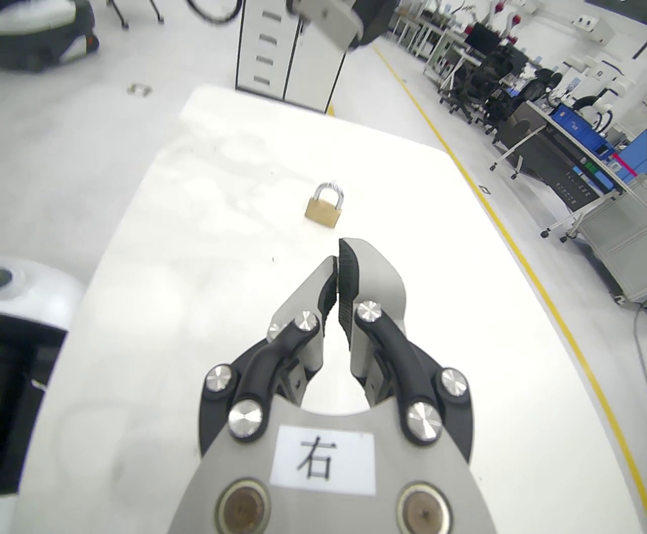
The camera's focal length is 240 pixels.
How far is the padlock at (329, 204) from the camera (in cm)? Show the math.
Real size ≈ 4.1 cm
Endpoints: (311, 197), (341, 209)
Apparent size = sqrt((341 - 311)^2 + (209 - 197)^2) = 32 px
Distance from the camera = focal length * real size / apparent size = 240 * 4.1 / 32 = 30.7 cm
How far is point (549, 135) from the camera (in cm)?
238.8
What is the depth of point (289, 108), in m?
0.508
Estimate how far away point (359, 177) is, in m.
0.434
